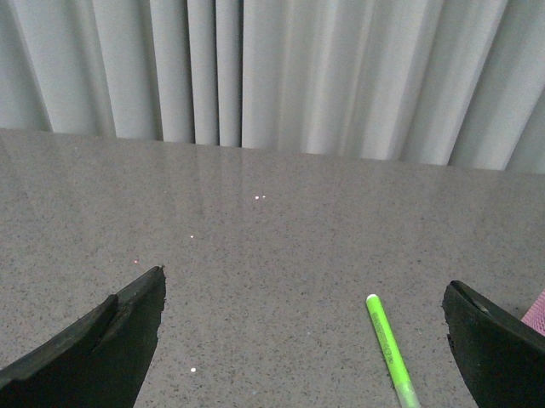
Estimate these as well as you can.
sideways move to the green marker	Right 10.2 centimeters
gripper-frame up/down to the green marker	Down 20.4 centimeters
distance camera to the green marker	31.7 centimeters
